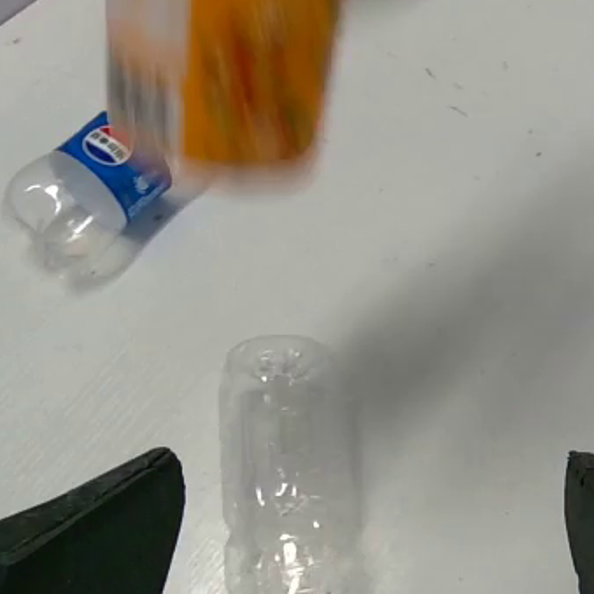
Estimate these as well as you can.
Q1. can u tell if the blue-labelled bottle seen at (84, 193) is left or right of gripper
A1. left

Q2. Is the orange bottle seen at (242, 60) leftward or rightward of the gripper?
A2. left

Q3. In this picture, how far from the camera is the orange bottle seen at (242, 60)?
A3. about 18.2 centimetres

